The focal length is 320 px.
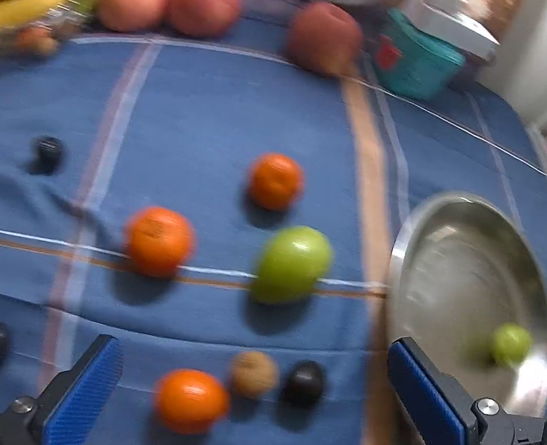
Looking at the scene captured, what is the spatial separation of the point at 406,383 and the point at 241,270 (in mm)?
127

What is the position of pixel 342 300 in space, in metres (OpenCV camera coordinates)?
(0.047, 0.052, 0.206)

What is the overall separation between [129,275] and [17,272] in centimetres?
7.9

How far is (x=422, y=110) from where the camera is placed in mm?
334

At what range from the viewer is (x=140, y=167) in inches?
8.14

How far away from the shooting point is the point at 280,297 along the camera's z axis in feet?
0.582

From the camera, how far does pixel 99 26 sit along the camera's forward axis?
265 mm

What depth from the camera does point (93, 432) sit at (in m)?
0.129

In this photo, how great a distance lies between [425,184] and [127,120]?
26.2 centimetres

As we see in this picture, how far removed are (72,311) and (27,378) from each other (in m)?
0.054

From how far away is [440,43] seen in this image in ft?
0.890

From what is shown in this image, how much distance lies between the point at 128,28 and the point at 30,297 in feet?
0.899

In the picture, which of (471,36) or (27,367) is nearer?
(27,367)

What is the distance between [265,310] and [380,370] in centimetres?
9.1

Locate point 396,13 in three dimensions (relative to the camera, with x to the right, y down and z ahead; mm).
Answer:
(143, -238, 286)

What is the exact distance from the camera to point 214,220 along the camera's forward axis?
0.206m

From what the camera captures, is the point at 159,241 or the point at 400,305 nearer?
the point at 159,241

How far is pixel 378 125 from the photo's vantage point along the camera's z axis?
0.287 m

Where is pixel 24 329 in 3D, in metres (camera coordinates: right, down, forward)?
(-0.150, 0.062, 0.140)

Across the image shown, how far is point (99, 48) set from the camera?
24.8cm

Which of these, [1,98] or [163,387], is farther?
[1,98]

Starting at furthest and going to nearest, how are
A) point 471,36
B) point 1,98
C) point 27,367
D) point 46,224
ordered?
1. point 471,36
2. point 1,98
3. point 46,224
4. point 27,367

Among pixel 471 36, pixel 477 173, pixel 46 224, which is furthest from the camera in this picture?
pixel 477 173
